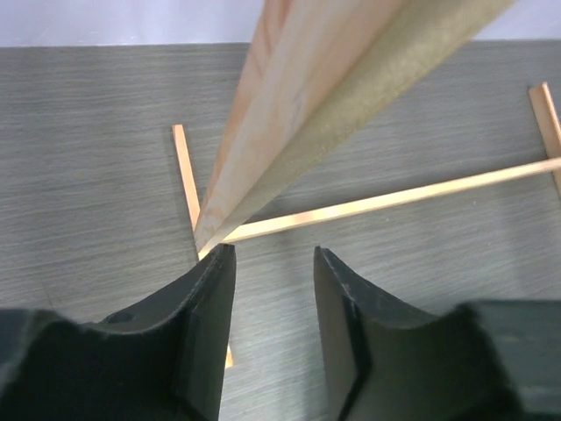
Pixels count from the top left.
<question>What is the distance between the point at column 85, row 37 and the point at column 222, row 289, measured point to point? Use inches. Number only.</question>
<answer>16.4</answer>
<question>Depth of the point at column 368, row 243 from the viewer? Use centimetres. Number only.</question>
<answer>45.4</answer>
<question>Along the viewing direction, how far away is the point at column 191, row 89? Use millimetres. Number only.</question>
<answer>425</answer>
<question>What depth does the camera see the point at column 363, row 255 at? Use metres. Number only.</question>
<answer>0.449</answer>
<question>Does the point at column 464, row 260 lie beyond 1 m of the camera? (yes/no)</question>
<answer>No.</answer>
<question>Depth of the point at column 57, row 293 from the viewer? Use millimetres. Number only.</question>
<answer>349</answer>
